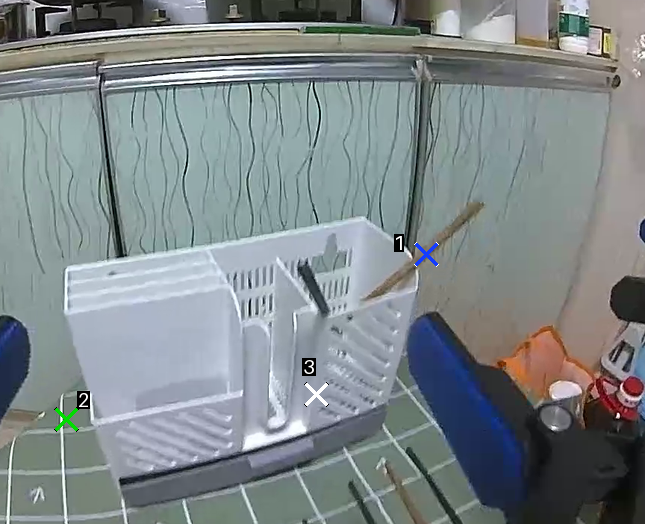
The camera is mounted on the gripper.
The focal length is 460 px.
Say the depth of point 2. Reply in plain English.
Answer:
Roughly 0.375 metres.
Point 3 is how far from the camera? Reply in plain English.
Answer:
0.340 metres, roughly.
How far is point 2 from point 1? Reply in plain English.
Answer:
Close to 0.354 metres.
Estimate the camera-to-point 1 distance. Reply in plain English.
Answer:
Maybe 0.322 metres.
